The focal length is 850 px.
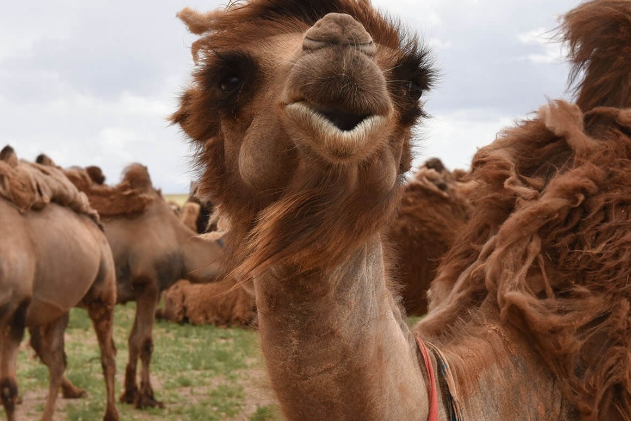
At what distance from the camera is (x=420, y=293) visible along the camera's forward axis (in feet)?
30.1

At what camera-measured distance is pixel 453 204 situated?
929cm

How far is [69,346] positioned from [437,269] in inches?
445

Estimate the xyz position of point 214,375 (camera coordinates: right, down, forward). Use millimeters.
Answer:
(-1313, 2146, 11194)

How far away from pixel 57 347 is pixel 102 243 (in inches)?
47.2

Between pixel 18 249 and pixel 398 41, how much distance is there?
6.28m

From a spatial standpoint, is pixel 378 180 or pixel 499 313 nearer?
pixel 378 180

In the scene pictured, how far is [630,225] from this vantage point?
2582 mm

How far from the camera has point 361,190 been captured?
1693mm

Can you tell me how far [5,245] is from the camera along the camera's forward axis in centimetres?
741

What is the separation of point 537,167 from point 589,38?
0.66 m

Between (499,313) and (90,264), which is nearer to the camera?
(499,313)

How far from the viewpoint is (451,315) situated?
2619 mm

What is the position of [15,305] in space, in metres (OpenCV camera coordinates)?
(-2.55, 0.81, 7.35)

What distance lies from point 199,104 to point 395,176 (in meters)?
0.49

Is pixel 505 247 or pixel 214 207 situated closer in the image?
pixel 214 207

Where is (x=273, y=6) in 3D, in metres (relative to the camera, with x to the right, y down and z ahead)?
(-0.10, -0.47, 1.95)

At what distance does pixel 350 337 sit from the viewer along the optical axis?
185 cm

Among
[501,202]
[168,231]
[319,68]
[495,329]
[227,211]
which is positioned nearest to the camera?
[319,68]

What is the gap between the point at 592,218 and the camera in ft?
8.65

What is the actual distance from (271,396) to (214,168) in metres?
0.59

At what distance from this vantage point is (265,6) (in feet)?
6.38

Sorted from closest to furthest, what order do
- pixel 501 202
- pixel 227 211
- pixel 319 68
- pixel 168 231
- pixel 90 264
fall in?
pixel 319 68
pixel 227 211
pixel 501 202
pixel 90 264
pixel 168 231
